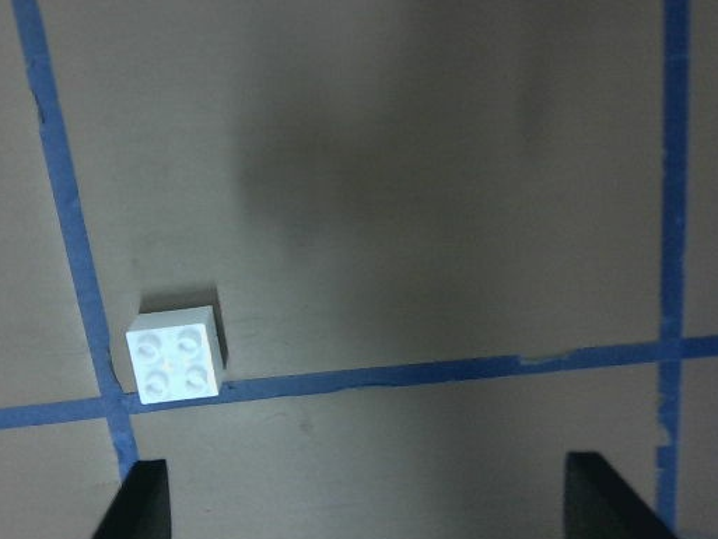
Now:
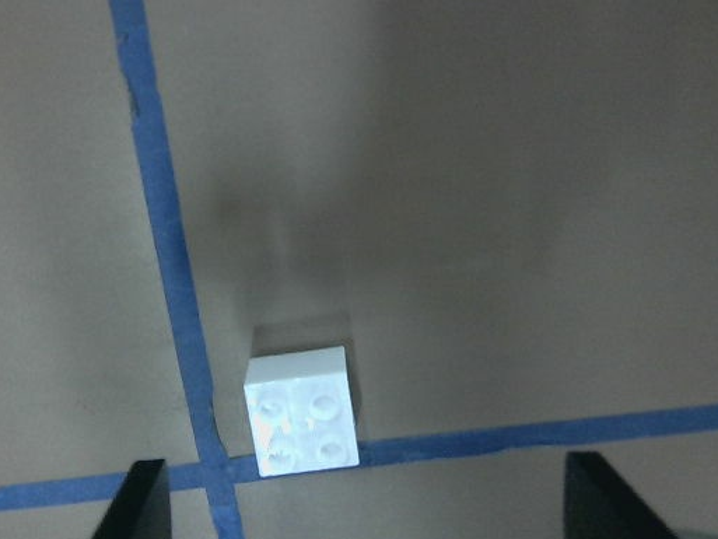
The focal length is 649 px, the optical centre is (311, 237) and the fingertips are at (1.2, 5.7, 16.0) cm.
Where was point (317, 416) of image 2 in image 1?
[182, 356]
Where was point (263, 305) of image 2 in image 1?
[149, 272]
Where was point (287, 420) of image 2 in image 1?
[160, 360]
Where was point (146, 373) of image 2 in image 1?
[56, 325]
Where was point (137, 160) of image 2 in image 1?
[44, 158]
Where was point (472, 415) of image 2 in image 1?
[315, 361]
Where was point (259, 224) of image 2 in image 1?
[143, 210]
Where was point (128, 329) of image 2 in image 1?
[41, 290]
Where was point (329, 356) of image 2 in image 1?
[199, 312]
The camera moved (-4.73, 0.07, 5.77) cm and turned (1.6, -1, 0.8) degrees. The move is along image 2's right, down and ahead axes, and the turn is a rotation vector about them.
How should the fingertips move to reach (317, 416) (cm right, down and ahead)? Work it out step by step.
Same point in image 1: (182, 356)
Lens distortion: small
With the camera's turn undone = (182, 356) rotated by (-1.6, 1, -0.8) degrees = (195, 376)
Shift in x = 195 - 317 = -122 px
Pixels from centre = 195 - 311 = -116 px
Depth = (focal length · move right - pixels from centre · move ahead) / shift = (649 · (-4.73) - (-116) · 5.77) / (-122) = (-3069.77 - (-669.32)) / (-122) = -2400.45 / (-122) = 19.7 cm
Right of the camera = (x - centre x) · depth / focal length = (317 - 311) · 19.7 / 649 = 0.2 cm
Down from the camera = (y - centre y) · depth / focal length = (416 - 237) · 19.7 / 649 = 5.4 cm
Offset = (right, down, depth) - fingertips = (0.2, 5.4, 19.7) - (1.2, 5.7, 16.0) = (-1.0, -0.3, 3.7) cm
Between the fingers? no
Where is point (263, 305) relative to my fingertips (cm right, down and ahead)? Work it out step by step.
Same point in image 1: (149, 272)
Lens distortion: small
With the camera's turn undone = (149, 272) rotated by (-1.6, 1, -0.8) degrees = (161, 292)
Shift in x = 161 - 263 = -102 px
Pixels from centre = 161 - 311 = -150 px
Depth = (focal length · move right - pixels from centre · move ahead) / shift = (649 · (-4.73) - (-150) · 5.77) / (-102) = (-3069.77 - (-865.5)) / (-102) = -2204.27 / (-102) = 21.6 cm
Right of the camera = (x - centre x) · depth / focal length = (263 - 311) · 21.6 / 649 = -1.6 cm
Down from the camera = (y - centre y) · depth / focal length = (305 - 237) · 21.6 / 649 = 2.3 cm
Offset = (right, down, depth) - fingertips = (-1.6, 2.3, 21.6) - (1.2, 5.7, 16.0) = (-2.8, -3.4, 5.6) cm
Between the fingers? no
